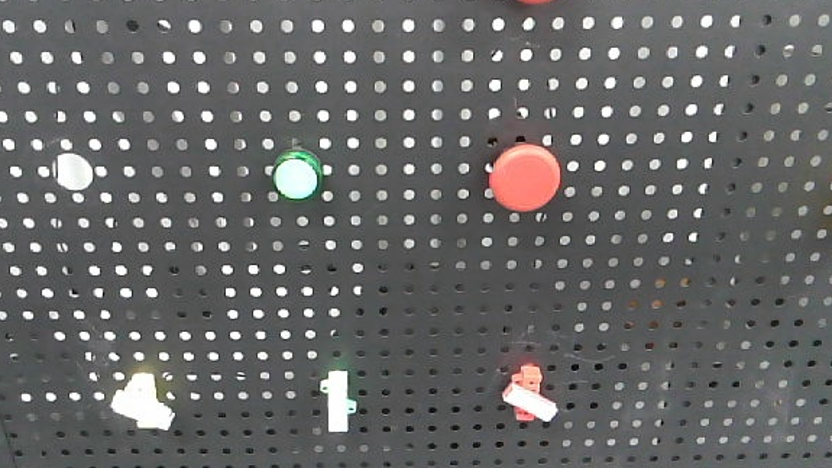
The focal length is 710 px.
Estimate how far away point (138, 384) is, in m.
0.47
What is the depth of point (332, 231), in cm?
42.5
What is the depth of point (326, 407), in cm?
48.0
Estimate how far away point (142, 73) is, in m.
0.38
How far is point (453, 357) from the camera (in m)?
0.47
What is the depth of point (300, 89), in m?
0.39
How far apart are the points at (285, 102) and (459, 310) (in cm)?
16.6
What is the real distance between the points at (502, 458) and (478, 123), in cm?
24.3
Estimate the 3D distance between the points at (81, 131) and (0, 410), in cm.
21.2
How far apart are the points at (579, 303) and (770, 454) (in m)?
0.20
